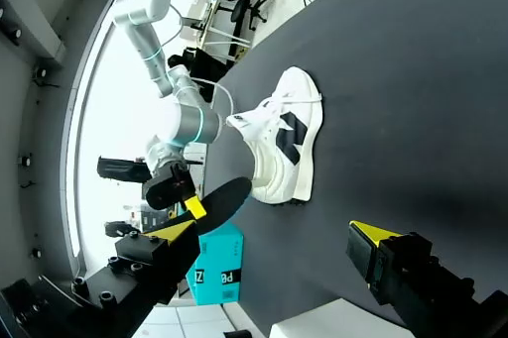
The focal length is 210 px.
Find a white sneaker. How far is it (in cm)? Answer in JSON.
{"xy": [279, 131], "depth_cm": 38.3}
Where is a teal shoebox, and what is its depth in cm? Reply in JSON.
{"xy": [212, 277], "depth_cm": 55.9}
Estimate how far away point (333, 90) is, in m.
0.39
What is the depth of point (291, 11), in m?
2.12
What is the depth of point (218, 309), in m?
2.62
